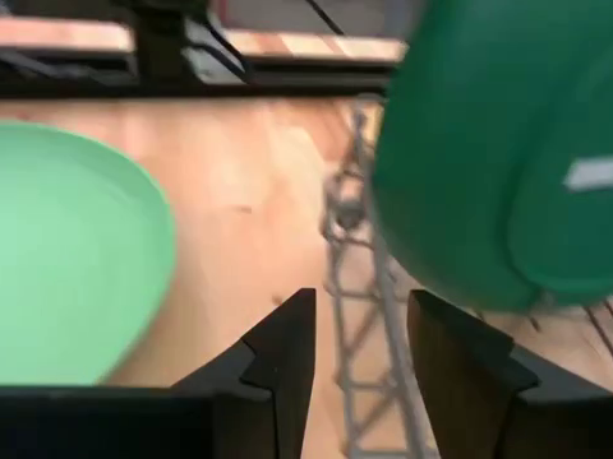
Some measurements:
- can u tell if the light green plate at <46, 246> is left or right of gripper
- left
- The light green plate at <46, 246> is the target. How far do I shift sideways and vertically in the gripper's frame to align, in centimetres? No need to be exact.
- left by 20 centimetres / down by 5 centimetres
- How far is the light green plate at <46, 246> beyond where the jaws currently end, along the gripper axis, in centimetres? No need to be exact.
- ~16 centimetres
